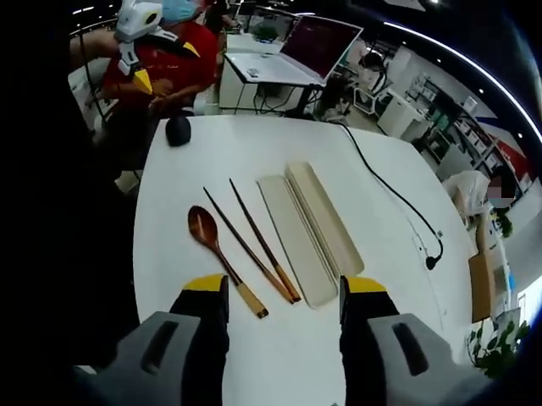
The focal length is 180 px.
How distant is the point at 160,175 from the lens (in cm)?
28.0

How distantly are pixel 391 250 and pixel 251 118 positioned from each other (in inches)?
18.92

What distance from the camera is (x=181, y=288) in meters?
0.192

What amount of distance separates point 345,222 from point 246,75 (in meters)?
0.430

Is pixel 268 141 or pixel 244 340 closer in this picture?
pixel 244 340

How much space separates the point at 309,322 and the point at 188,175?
31.6 centimetres

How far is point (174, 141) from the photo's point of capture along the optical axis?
1.038 ft

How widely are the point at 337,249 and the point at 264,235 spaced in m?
0.120

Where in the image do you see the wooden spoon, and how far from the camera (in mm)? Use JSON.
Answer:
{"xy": [218, 254], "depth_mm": 231}

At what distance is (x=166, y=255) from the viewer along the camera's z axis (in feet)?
0.687

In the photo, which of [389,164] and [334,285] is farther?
[389,164]

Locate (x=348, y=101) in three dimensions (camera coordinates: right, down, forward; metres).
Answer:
(0.938, -1.315, 2.051)

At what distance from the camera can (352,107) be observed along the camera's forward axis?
118.00 inches

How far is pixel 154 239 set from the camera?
0.705 feet

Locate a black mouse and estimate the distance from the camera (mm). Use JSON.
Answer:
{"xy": [178, 129], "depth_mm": 323}

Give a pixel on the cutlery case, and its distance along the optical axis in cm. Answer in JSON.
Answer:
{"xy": [324, 218], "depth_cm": 30.3}

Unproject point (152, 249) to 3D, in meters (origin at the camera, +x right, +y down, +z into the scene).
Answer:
(-0.186, 0.075, 0.205)

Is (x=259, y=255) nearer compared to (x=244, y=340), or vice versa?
(x=244, y=340)

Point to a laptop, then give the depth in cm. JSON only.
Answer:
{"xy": [296, 52], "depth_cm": 52.3}

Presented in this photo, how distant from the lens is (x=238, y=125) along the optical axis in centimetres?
42.3

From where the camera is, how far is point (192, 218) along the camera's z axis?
238 millimetres

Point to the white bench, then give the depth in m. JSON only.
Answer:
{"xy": [373, 152], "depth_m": 0.544}
